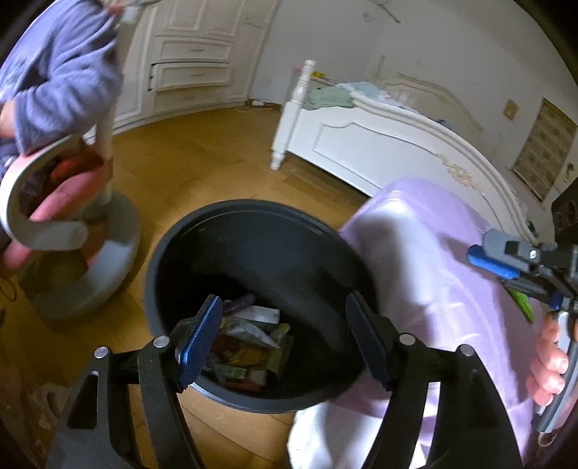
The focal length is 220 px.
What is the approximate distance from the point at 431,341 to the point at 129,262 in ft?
2.406

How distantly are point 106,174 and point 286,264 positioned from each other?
47.8 centimetres

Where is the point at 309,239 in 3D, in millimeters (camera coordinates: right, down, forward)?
(39, -2, 345)

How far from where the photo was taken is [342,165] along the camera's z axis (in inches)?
44.99

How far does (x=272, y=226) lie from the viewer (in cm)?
34.6

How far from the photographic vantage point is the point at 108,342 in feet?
1.432

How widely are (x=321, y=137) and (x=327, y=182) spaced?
0.358 meters

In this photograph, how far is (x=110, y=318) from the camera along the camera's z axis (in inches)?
19.15

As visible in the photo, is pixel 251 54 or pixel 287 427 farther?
pixel 251 54

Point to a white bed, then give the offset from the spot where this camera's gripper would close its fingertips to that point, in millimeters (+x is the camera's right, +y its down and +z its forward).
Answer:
[379,145], offset (482, -519, 847)

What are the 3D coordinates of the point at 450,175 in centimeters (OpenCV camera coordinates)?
(83.8, -33.2, 85.4)

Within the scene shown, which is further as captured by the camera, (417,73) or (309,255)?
(417,73)

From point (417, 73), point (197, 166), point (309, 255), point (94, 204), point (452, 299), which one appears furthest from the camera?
point (417, 73)

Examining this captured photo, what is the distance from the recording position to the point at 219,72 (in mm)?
1597

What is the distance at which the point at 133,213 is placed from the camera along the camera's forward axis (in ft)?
2.137

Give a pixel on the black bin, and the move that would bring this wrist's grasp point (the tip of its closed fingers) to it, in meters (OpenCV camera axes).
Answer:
(253, 230), offset (-0.048, -0.051, 0.219)

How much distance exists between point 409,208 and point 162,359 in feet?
0.829

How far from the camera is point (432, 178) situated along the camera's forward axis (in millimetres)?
921

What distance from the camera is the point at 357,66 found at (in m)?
2.156
